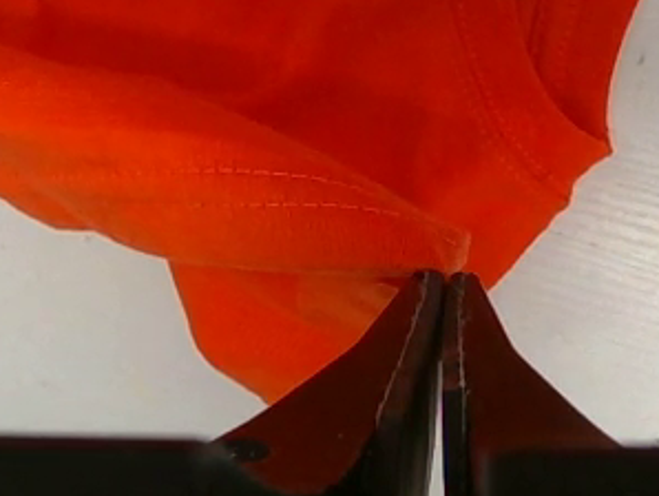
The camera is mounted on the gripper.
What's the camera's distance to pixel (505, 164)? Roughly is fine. 0.26 m
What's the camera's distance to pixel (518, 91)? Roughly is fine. 0.25 m
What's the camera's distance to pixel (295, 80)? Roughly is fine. 0.28 m
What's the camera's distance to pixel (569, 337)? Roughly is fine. 0.29 m
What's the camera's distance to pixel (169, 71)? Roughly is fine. 0.29 m
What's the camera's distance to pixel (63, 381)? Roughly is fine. 0.35 m
